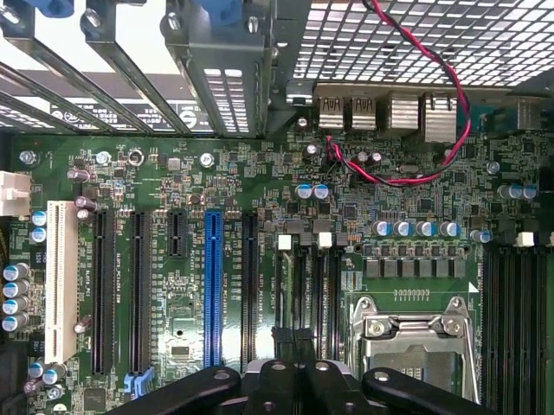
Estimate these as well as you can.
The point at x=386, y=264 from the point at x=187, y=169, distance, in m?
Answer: 0.127m
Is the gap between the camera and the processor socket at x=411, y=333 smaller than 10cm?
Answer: No
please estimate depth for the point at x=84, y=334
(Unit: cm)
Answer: 19.2cm
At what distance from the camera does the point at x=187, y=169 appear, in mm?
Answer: 196mm
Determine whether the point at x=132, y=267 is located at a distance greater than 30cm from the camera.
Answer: No
